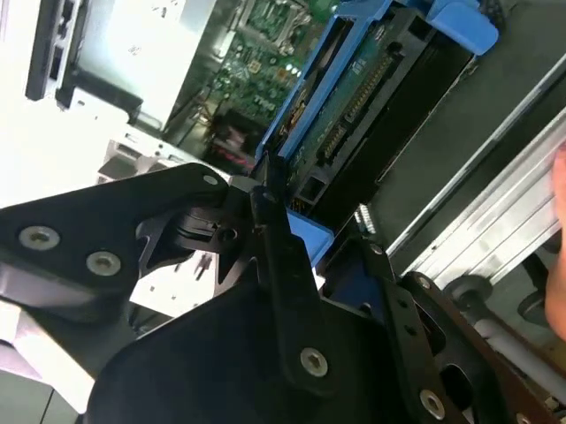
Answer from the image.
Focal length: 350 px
Prompt: So is point (103, 399) further from the camera than 13cm, would you say? Return JSON.
Response: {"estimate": false}

Prompt: So is point (285, 164) further from the camera than 9cm, would you say? Return JSON.
Response: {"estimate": true}

Prompt: So is point (286, 322) further from the camera than 10cm, would you say? Return JSON.
Response: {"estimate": false}

Prompt: So is point (127, 171) further from the camera than 94cm, would you say? Return JSON.
Response: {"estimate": false}

Prompt: So is point (478, 78) further from the camera than 30cm, would you say? Return JSON.
Response: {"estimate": true}

Prompt: So is point (378, 279) further from the camera than 4.8cm, would you say? Return JSON.
Response: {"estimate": true}

Prompt: How far does point (250, 116) lie from the point of view of this shot? Measure in centimetres. Roughly is fine. Return JSON.
Response: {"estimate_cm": 43}

